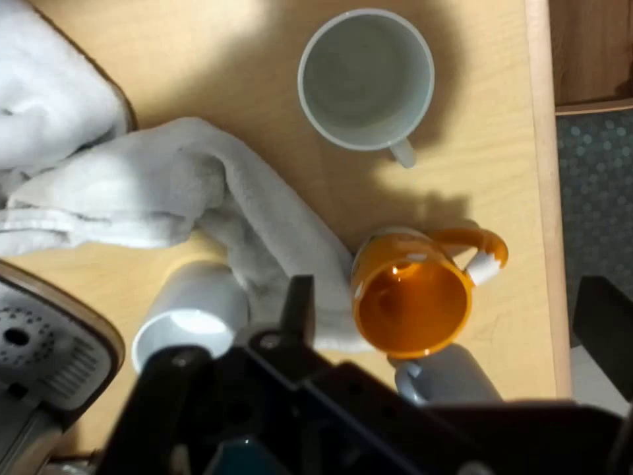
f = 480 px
- Tell me the distance from the viewpoint to the spot at pixel (393, 242).
(a) 360 mm
(b) 653 mm
- (a) 360 mm
- What's the distance to the spot at pixel (74, 417) from the camera position?
(a) 457 mm
(b) 1918 mm
(c) 936 mm
(d) 223 mm
- (a) 457 mm
- In the actual world, the spot at pixel (422, 133) is how far from the spot at pixel (74, 417)?
(a) 207 mm
(b) 769 mm
(c) 399 mm
(d) 107 mm
- (c) 399 mm
- the camera and the spot at pixel (287, 244) less than 160 mm apart?
(a) Yes
(b) No
- (b) No
- What's the camera's distance to the spot at pixel (32, 413)?
(a) 226 mm
(b) 438 mm
- (b) 438 mm
